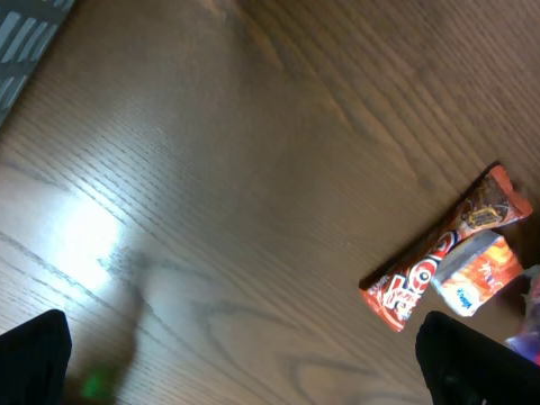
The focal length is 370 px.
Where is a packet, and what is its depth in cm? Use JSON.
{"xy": [493, 206], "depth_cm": 32.1}
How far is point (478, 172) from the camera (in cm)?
34.3
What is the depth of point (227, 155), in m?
0.307
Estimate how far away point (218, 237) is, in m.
0.328
